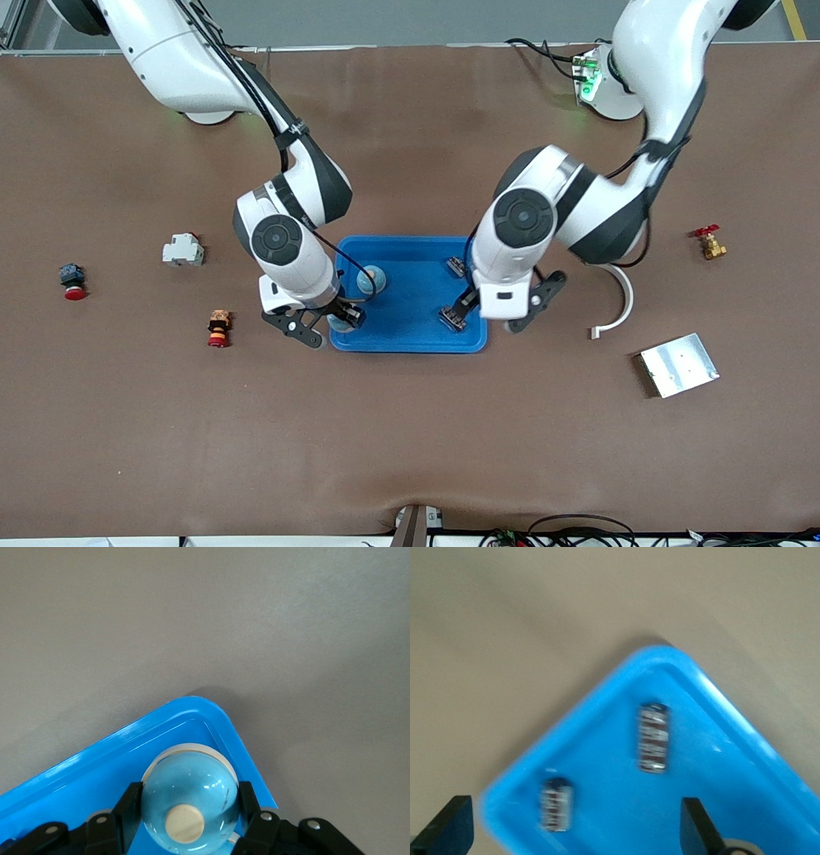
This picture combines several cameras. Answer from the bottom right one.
1. Along its longest axis, how long is the capacitors seen at (557, 803), in cm? Number only.
5.1
2. How much jaw opening does the capacitors seen at (557, 803) require, in cm? Number only.
3.0
3. Estimate how far from the lens the capacitors seen at (557, 803) is. [cm] Number only.
34.3
